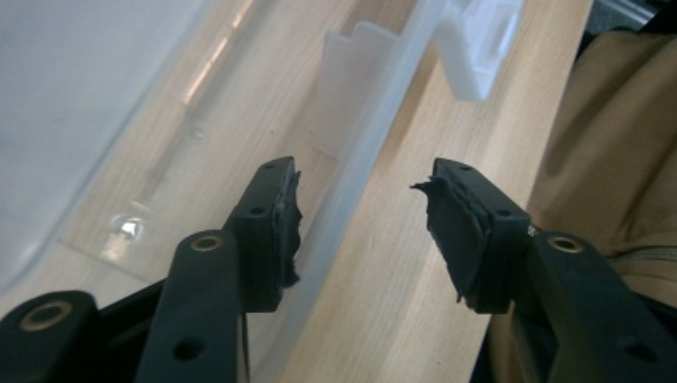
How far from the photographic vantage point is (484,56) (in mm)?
132

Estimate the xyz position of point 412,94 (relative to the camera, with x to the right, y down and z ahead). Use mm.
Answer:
(40, -53, 189)

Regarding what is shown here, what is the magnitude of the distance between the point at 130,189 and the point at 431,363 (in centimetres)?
16.6

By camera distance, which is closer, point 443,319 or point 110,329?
point 110,329

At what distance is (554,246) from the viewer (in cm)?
7.1

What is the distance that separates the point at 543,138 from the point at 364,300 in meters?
0.134

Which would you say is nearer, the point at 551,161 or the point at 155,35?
the point at 155,35

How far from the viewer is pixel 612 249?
0.189m

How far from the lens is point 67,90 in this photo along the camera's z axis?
0.556ft

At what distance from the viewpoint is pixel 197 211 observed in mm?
166

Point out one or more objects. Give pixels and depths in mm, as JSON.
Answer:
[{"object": "tan sleeve", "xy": [621, 144], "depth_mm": 214}]

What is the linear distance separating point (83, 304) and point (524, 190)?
0.634ft

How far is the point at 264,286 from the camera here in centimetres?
8.1

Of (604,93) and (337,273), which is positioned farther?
(604,93)

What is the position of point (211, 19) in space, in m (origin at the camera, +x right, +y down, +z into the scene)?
(-0.068, -0.092, 0.184)

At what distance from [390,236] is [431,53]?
10.6 centimetres

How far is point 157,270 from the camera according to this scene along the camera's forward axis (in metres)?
0.159

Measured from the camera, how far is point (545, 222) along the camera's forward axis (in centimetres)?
21.9
